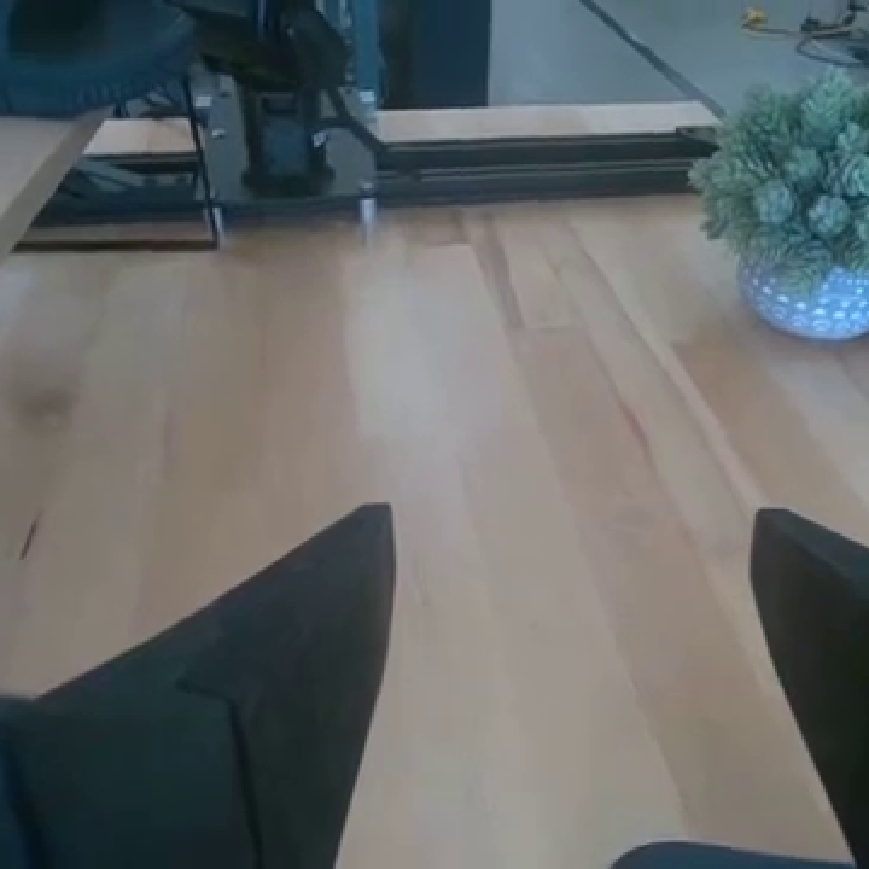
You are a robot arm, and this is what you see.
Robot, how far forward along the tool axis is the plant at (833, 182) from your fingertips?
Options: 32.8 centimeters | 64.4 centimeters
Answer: 32.8 centimeters
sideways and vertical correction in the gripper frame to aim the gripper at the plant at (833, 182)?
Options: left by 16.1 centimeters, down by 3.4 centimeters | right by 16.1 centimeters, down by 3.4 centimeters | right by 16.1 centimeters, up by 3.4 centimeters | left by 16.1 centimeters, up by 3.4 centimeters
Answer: right by 16.1 centimeters, up by 3.4 centimeters
